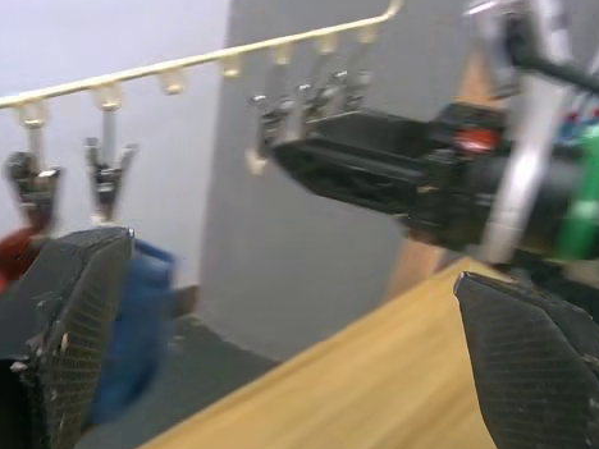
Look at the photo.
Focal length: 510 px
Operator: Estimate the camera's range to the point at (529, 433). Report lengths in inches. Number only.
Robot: 3.1
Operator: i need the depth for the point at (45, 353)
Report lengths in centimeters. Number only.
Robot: 5.8
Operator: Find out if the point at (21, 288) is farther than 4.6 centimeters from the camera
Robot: yep
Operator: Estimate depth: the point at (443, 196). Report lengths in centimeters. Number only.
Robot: 20.8
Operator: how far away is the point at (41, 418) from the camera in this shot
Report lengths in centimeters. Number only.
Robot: 6.1
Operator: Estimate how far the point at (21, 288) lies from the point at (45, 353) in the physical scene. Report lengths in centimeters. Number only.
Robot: 1.3
